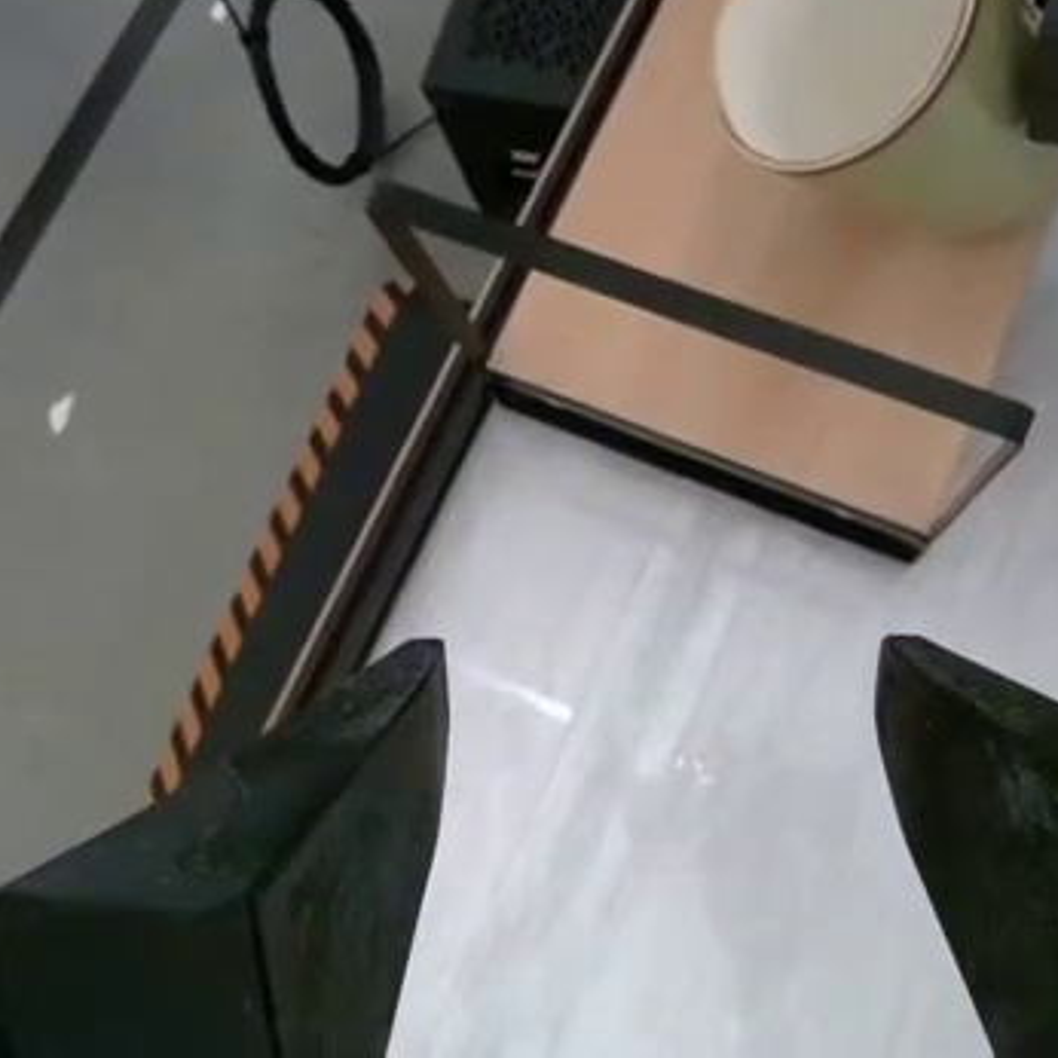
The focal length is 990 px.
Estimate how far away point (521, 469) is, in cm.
46.1
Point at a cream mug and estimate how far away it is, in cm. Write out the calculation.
Location: (873, 47)
Edge pixels: (720, 96), (1016, 96)
Size in the image = 1016 − 720 = 296 px
Actual size ≈ 9.7 cm
Depth = focal length × actual size ÷ size in the image = 990 × 9.7 ÷ 296 = 32.4 cm
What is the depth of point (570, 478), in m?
0.457
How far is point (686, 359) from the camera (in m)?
0.414
